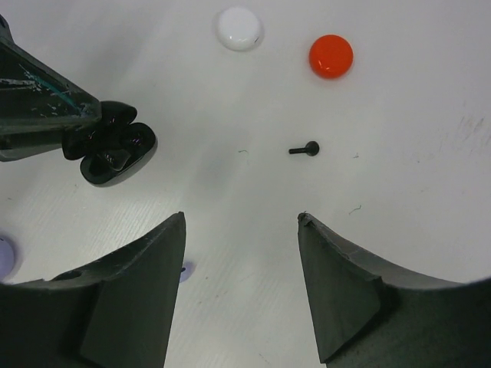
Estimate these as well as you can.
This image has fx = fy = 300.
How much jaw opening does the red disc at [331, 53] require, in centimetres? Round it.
Just about 5 cm.

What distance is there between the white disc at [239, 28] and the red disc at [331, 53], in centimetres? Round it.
~10 cm

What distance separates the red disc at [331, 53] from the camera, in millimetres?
326 mm, roughly.

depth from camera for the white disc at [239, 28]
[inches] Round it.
Maybe 13 in.

